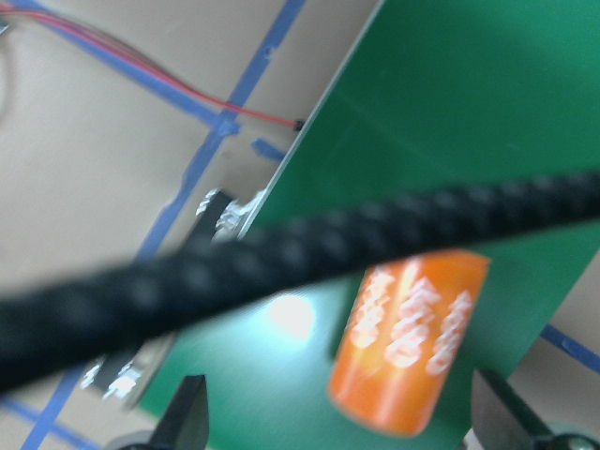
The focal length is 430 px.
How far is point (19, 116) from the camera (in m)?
0.270
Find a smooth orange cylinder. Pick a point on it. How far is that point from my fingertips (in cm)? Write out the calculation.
Where the fingertips would meet: pixel (336, 382), depth ≈ 16.0 cm
Smooth orange cylinder: pixel (415, 302), depth ≈ 18.1 cm
Ahead = object depth - fingertip depth = 18.1 - 16.0 = 2.1 cm
Right of the fingertips ≈ 3.5 cm
Down from the fingertips ≈ -2.6 cm
Total distance = sqrt(ahead^2 + right^2 + down^2) = sqrt(2.1^2 + 3.5^2 + (-2.6)^2) = 4.8 cm
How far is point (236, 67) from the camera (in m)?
0.267
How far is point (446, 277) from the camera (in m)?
0.180
